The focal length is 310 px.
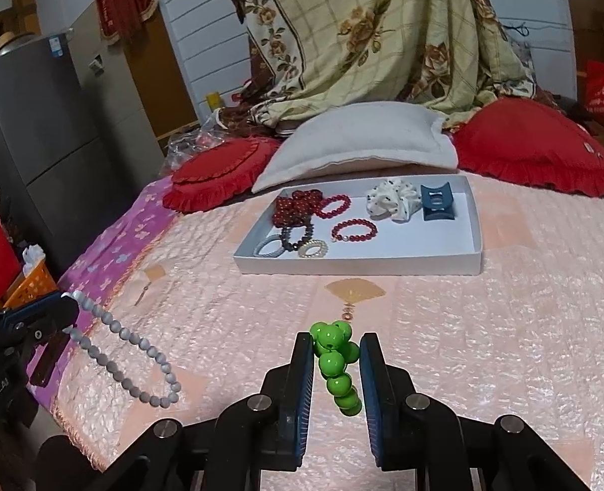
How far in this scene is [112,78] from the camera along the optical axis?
1.410m

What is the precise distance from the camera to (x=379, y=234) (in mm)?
433

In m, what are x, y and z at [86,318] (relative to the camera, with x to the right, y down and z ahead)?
(-0.445, 0.138, 0.509)

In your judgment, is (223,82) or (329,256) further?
(223,82)

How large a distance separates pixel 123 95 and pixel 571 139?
6.646 feet

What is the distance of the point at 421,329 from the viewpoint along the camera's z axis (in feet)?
0.939

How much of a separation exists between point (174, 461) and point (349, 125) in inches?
24.67

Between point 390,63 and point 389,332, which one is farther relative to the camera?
point 390,63

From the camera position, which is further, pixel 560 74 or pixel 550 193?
pixel 560 74

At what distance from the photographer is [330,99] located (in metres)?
0.989

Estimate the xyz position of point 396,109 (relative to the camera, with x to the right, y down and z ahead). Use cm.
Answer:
(20.0, -30.2, 60.9)

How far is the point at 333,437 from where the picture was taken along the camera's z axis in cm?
22.4

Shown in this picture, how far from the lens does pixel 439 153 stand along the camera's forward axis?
496 mm

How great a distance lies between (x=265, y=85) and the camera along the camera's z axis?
3.666 ft

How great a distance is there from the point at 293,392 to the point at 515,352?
252 mm

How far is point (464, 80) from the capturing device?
849 millimetres

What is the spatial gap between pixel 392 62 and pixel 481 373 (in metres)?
0.931
